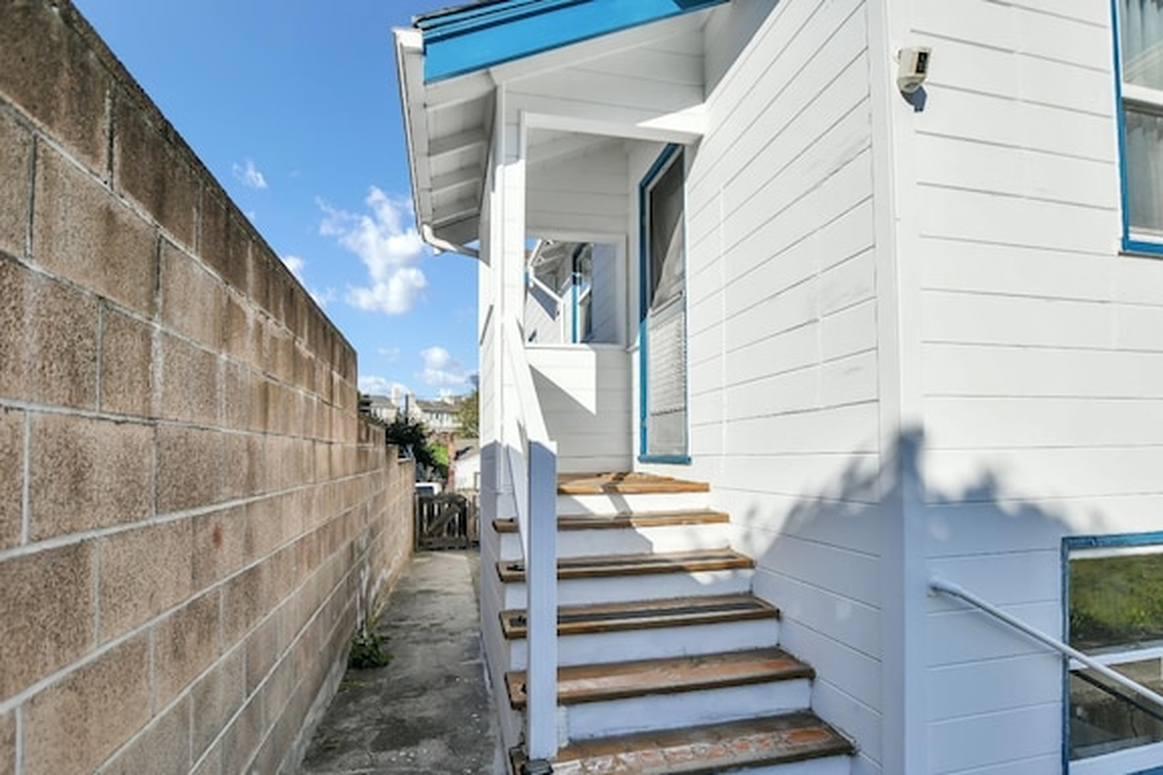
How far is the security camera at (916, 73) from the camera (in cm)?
204.7
